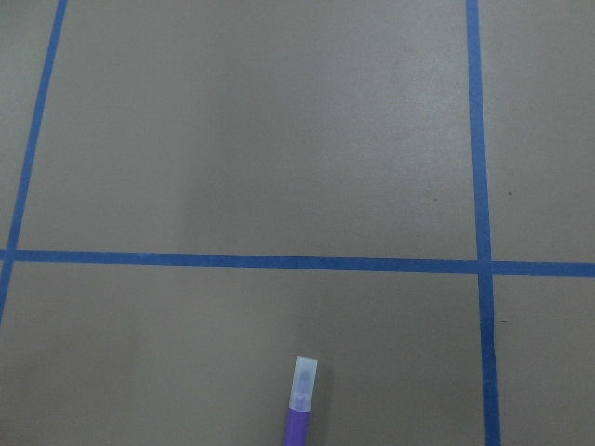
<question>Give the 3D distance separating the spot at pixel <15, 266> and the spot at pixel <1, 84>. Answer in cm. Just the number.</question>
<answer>19.0</answer>
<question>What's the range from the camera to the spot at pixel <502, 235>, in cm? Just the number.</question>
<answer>31.9</answer>
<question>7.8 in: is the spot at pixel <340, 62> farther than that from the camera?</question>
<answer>yes</answer>
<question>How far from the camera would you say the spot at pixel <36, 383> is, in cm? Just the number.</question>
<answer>34.6</answer>
